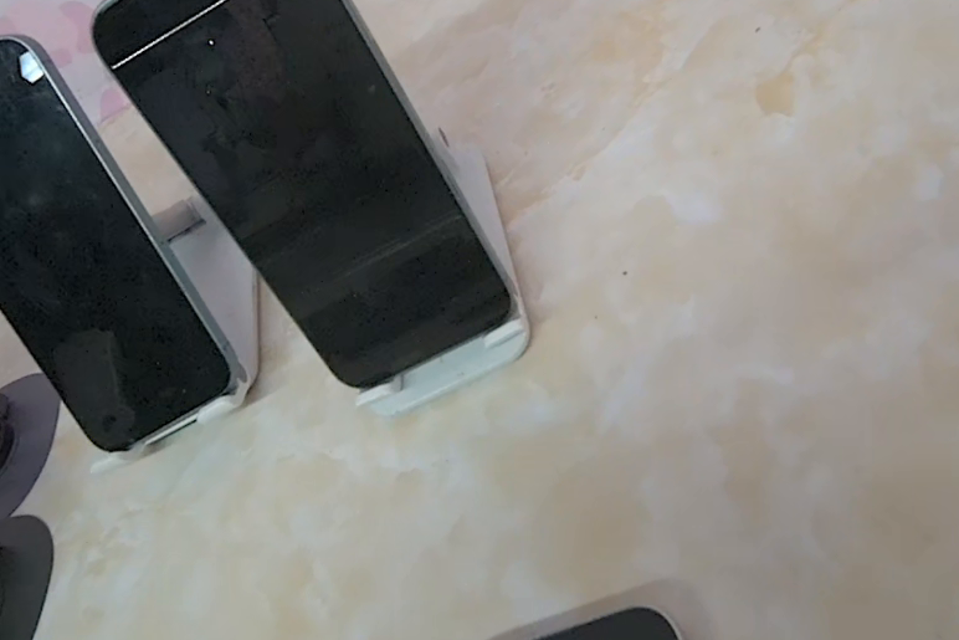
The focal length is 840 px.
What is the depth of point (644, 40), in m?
0.359
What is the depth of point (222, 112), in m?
0.251
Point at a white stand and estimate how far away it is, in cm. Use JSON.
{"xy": [495, 348], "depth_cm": 29.1}
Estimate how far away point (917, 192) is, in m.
0.263
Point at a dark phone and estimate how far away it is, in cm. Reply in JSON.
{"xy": [239, 54], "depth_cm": 24.3}
